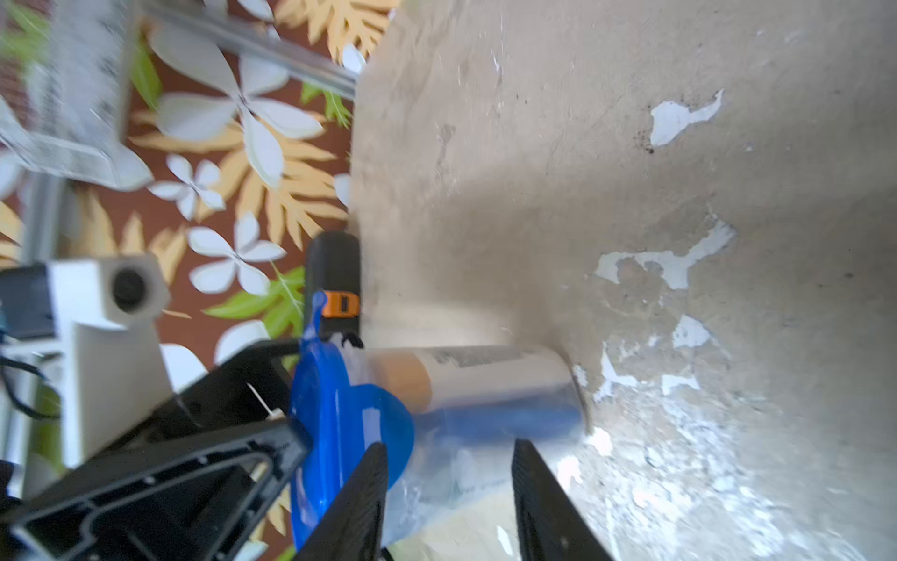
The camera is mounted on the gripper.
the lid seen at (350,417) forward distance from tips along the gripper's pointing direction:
0.8 in
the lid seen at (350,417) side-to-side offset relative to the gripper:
1.4 in left
